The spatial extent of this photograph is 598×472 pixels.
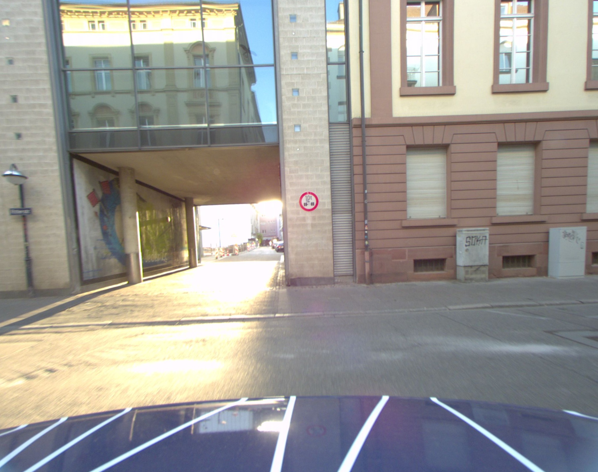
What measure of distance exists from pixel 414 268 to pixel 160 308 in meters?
7.16

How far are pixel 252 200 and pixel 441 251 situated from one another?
41.4 feet

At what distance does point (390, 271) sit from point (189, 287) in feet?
22.6

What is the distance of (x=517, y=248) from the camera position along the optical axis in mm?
8273

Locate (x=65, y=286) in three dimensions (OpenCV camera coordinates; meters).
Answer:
(-6.75, 1.46, 7.66)

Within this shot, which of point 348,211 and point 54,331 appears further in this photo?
point 348,211

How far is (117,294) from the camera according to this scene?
847 centimetres

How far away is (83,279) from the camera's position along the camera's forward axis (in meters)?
8.16

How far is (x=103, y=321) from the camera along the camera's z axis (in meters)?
5.90

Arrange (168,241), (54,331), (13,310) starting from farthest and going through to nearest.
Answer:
(168,241) > (13,310) > (54,331)

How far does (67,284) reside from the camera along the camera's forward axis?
25.2 ft

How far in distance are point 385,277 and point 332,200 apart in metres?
2.73

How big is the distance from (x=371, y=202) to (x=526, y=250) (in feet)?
15.9

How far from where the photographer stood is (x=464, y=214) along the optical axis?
8.19 metres

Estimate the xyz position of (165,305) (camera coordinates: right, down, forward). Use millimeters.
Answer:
(-3484, 1829, 6931)

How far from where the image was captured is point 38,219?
7.64 m

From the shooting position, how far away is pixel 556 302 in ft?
21.0

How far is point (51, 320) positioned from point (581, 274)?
45.9 ft

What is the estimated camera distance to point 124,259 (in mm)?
9893

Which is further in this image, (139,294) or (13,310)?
(139,294)

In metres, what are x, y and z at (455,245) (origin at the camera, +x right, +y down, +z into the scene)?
(4.61, 0.29, 8.14)

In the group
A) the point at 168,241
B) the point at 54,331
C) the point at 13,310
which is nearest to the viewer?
the point at 54,331

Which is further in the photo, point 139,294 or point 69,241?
point 139,294
